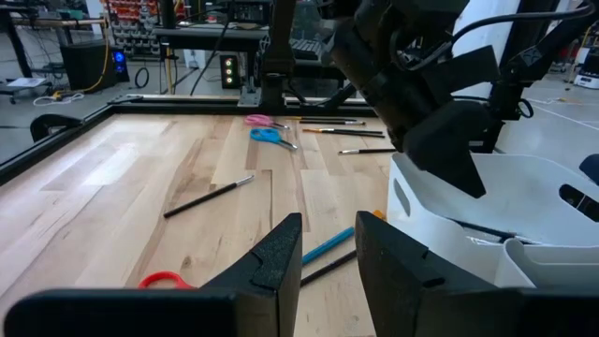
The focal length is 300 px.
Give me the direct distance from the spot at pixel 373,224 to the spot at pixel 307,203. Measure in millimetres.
I'd say 300 millimetres.

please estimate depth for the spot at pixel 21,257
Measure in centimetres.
Maybe 28.5 centimetres.

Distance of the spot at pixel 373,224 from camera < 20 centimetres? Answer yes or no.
Yes.

